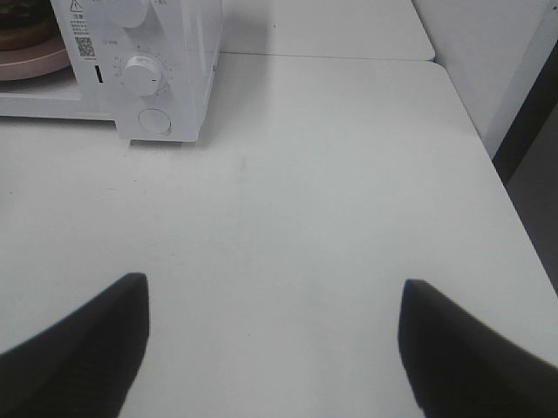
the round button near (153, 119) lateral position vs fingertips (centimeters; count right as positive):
-13.2
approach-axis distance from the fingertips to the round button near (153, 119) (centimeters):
38.9
